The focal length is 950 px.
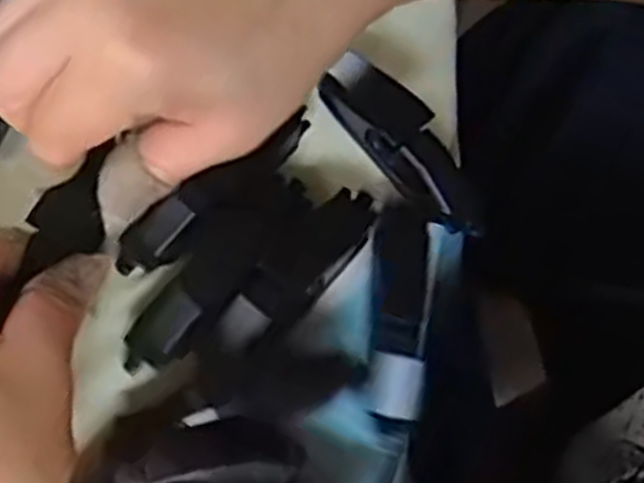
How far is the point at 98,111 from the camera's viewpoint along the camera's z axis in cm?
26.4

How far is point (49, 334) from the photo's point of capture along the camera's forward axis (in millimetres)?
273

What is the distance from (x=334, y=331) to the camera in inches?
11.99

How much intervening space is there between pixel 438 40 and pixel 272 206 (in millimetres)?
93

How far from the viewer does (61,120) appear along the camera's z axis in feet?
0.878

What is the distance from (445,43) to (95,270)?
5.99 inches

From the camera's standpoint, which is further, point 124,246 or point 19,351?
point 124,246

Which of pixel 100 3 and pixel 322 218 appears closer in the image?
pixel 100 3

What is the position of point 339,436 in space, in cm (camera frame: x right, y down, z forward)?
(0.5, 6.0, 29.4)

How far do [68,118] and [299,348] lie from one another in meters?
0.099

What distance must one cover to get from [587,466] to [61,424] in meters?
0.251

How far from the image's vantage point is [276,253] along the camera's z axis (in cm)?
31.0

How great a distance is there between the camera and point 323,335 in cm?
30.3

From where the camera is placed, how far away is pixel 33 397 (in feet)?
0.828

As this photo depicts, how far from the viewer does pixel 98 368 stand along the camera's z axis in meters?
0.307

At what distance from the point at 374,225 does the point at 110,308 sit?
0.092 metres

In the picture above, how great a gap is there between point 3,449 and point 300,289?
0.109m

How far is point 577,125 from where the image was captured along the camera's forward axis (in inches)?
17.09

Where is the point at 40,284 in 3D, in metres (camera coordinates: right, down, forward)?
(-0.085, 0.013, 0.284)

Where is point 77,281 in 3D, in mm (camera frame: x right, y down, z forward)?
(-76, 13, 292)

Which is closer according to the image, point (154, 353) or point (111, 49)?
point (111, 49)
